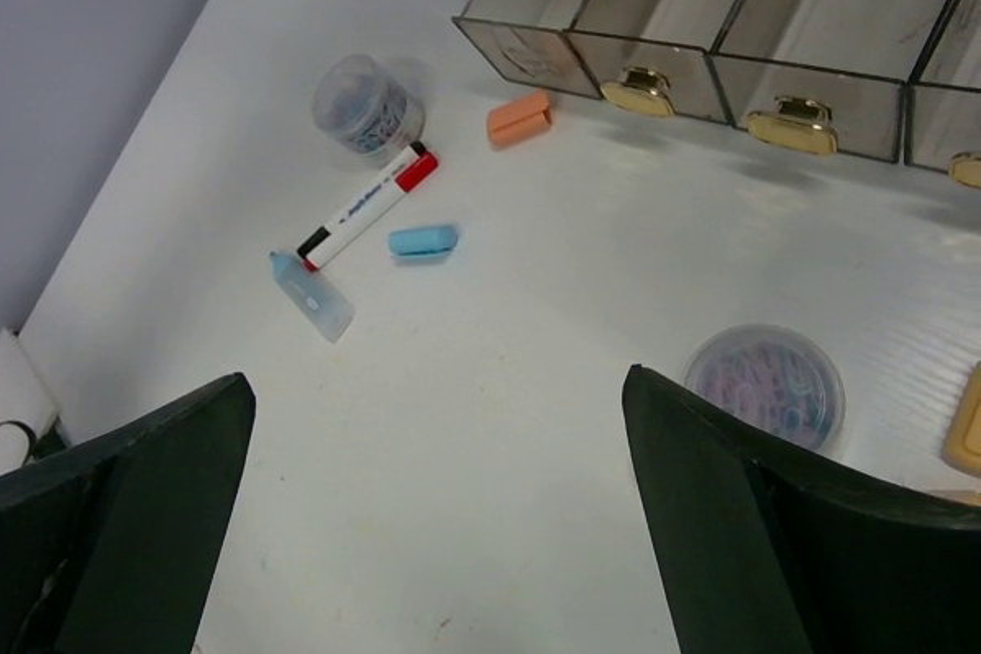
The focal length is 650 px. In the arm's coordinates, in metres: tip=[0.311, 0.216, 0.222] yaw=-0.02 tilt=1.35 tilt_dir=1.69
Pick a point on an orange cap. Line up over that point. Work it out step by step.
Orange cap: pixel (519, 120)
Where the gripper would land: (668, 492)
Gap right in the picture ≈ -0.051 m
Gap up in the picture ≈ 0.219 m
Picture right, in the arm's axes = (cos(yaw), sin(yaw)) = (cos(-0.02), sin(-0.02)) = (1.000, -0.020)
Picture up, in the arm's axes = (-sin(yaw), cos(yaw)) = (0.020, 1.000)
Move = gap right × picture right + gap up × picture up = -0.051 × (1.000, -0.020) + 0.219 × (0.020, 1.000) = (-0.047, 0.220) m
New position = tip + move = (0.311, 0.216) + (-0.047, 0.220) = (0.264, 0.436) m
Length of the move = √((-0.047)² + 0.220²) = 0.225 m
Lined up to begin with (within 0.02 m)? 0.225 ≥ 0.02, so no
